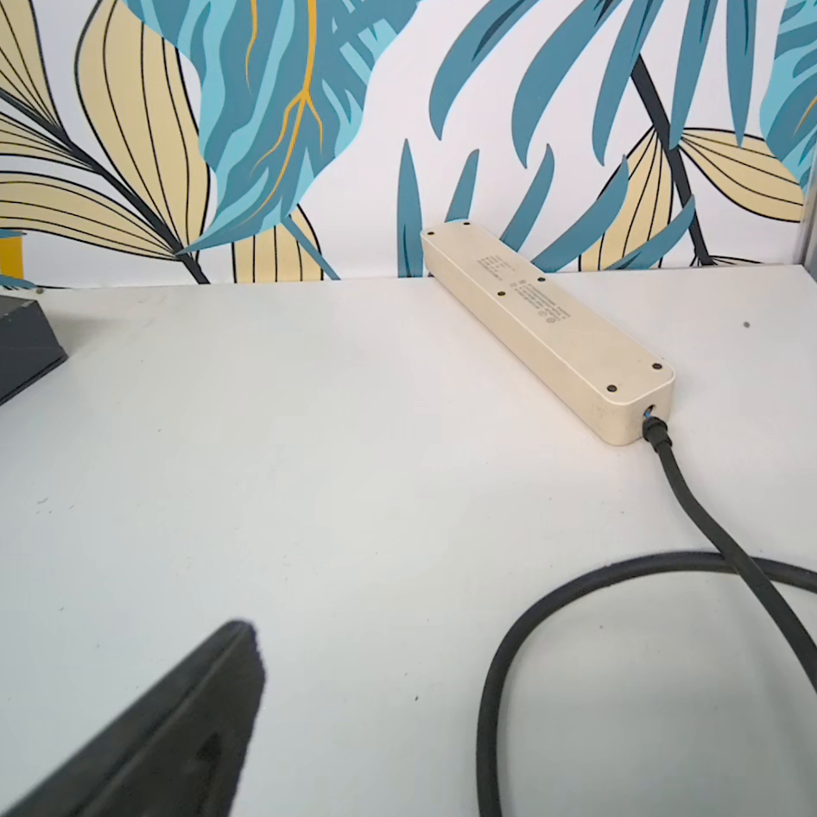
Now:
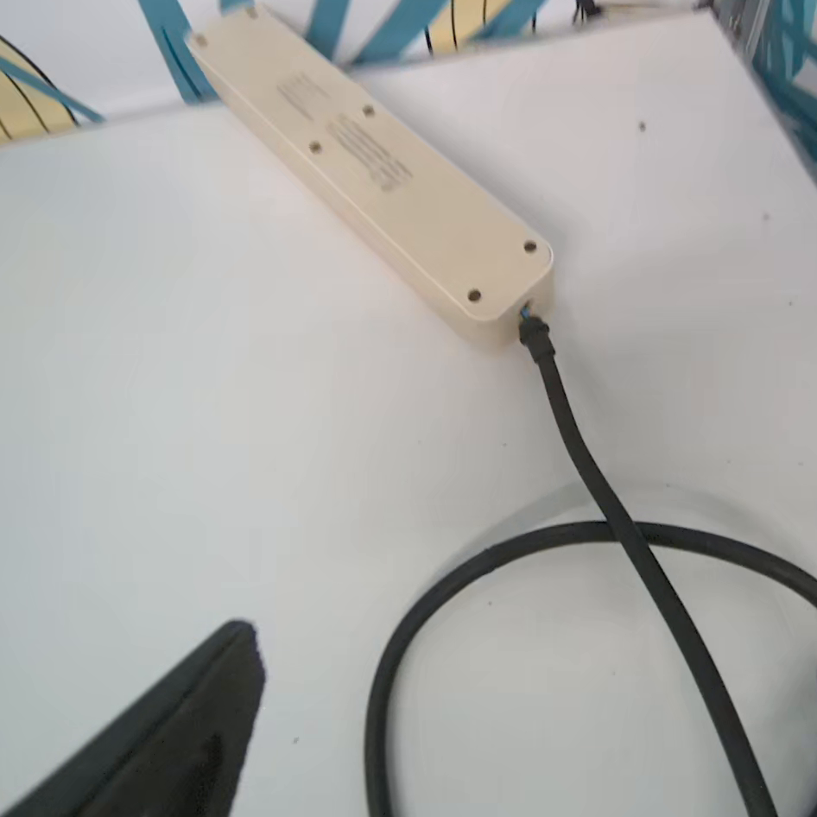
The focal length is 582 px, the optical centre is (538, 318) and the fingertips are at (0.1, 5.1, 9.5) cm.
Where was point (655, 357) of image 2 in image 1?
[761, 480]
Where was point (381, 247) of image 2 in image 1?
[538, 363]
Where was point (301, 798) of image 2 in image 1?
[413, 760]
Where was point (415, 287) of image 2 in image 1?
[561, 397]
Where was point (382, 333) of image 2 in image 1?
[530, 424]
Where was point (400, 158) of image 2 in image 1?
[562, 306]
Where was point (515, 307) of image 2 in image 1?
[642, 403]
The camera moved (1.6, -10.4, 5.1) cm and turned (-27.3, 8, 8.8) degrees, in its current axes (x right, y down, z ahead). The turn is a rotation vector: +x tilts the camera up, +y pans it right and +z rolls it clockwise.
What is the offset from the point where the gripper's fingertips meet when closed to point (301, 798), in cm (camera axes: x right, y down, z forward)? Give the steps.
Same point in image 1: (413, 760)
Lens distortion: small
With the camera's turn undone = (413, 760) rotated by (27.3, -8, -8.8) degrees = (397, 443)
Shift in y = 443 - 798 = -355 px
Pixels from centre = 443 - 318 = 125 px
Depth = (focal length × move down - pixels from centre × move ahead) / shift = (582 × (-10.4) - 125 × 5.1) / (-355) = (-6052.8 - 637.5) / (-355) = -6690.3 / (-355) = 18.8 cm
Right of the camera ≈ -7.7 cm
Down from the camera ≈ 14.5 cm
From the fingertips = (right, down, depth) - fingertips = (-7.7, 14.5, 18.8) - (0.1, 5.1, 9.5) = (-7.8, 9.4, 9.3) cm
Would closing now pinch that exact spot? no
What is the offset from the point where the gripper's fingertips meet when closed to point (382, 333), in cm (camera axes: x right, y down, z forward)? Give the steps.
Same point in image 1: (530, 424)
Lens distortion: small
With the camera's turn undone = (530, 424) rotated by (27.3, -8, -8.8) degrees = (440, 147)
Shift in y = 147 - 333 = -186 px
Pixels from centre = 147 - 318 = -171 px
Depth = (focal length × move down - pixels from centre × move ahead) / shift = (582 × (-10.4) - (-171) × 5.1) / (-186) = (-6052.8 - (-872.1)) / (-186) = -5180.7 / (-186) = 27.9 cm
Right of the camera = (x - centre x) × depth / focal length = (382 - 538) × 27.9 / 582 = -7.5 cm
Down from the camera = (y - centre y) × depth / focal length = (333 - 318) × 27.9 / 582 = 0.7 cm
From the fingertips = (right, down, depth) - fingertips = (-7.5, 0.7, 27.9) - (0.1, 5.1, 9.5) = (-7.6, -4.4, 18.4) cm
Would closing now pinch that exact spot? no
